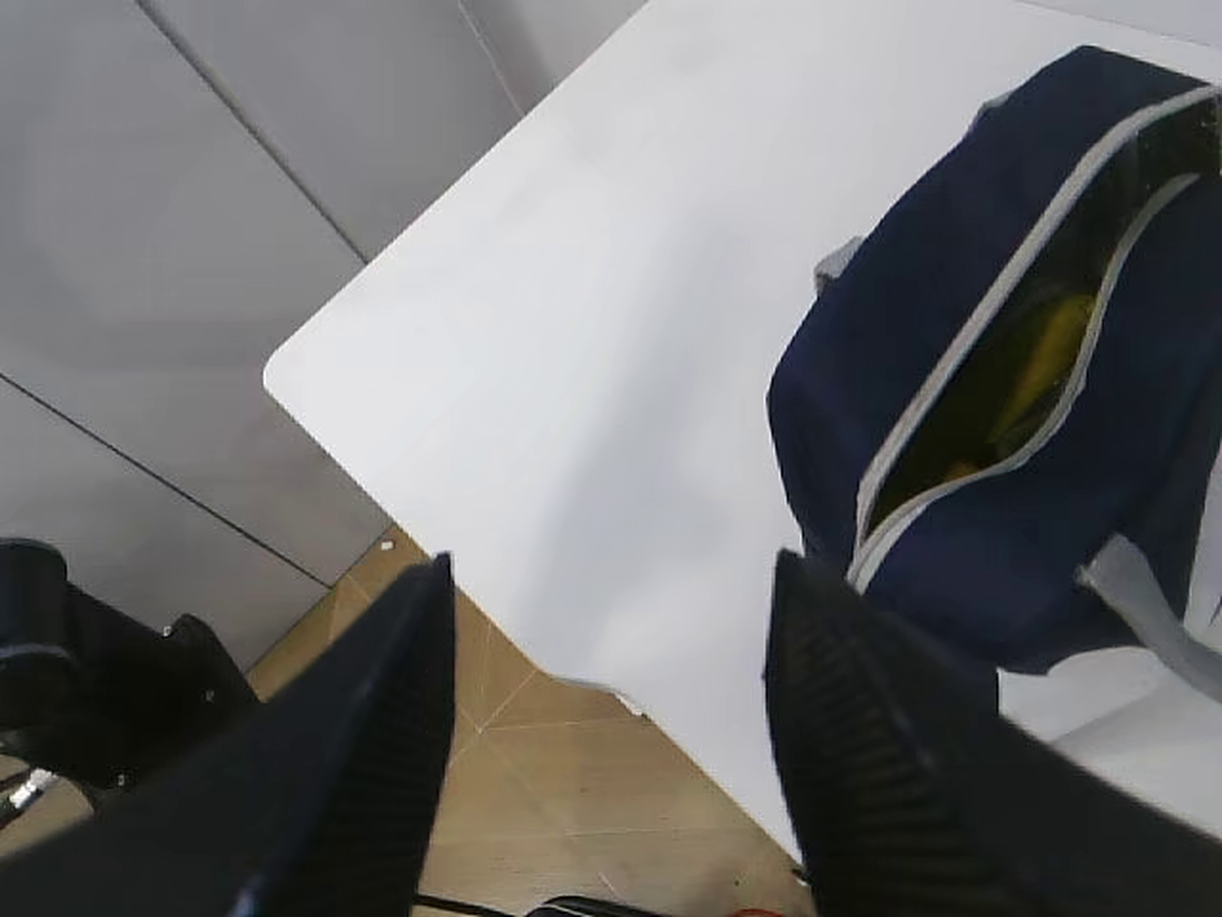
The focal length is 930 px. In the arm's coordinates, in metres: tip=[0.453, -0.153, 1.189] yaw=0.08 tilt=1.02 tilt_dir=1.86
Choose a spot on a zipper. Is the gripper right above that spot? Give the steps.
Zipper: at (871, 553)
Spot straight below the gripper: (861, 901)
Offset right in the picture ≈ 0.033 m
Offset up in the picture ≈ 0.089 m
Picture right, in the arm's axes = (cos(yaw), sin(yaw)) = (cos(0.08), sin(0.08)) = (0.997, 0.080)
Picture up, in the arm's axes = (-sin(yaw), cos(yaw)) = (-0.080, 0.997)
Move = offset right · picture right + offset up · picture up = 0.033 · (0.997, 0.080) + 0.089 · (-0.080, 0.997) = (0.026, 0.091) m
New position = tip + move = (0.453, -0.153) + (0.026, 0.091) = (0.479, -0.062) m
Length of the move = √(0.026² + 0.091²) = 0.095 m
Lined up (within 0.02 m)? 0.095 ≥ 0.02, so no
